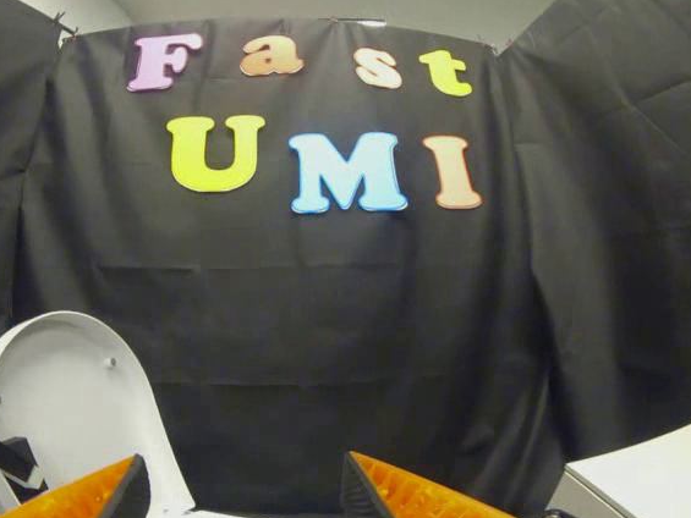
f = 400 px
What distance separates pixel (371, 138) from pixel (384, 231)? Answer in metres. 0.40 meters
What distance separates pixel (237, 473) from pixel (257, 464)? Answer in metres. 0.07 meters
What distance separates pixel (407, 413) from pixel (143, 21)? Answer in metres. 3.69 meters
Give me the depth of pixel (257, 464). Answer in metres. 1.04 meters
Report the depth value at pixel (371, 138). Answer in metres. 1.36 meters
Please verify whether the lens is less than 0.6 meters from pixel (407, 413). No
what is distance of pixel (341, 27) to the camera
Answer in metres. 1.55 meters
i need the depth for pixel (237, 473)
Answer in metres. 1.02 meters
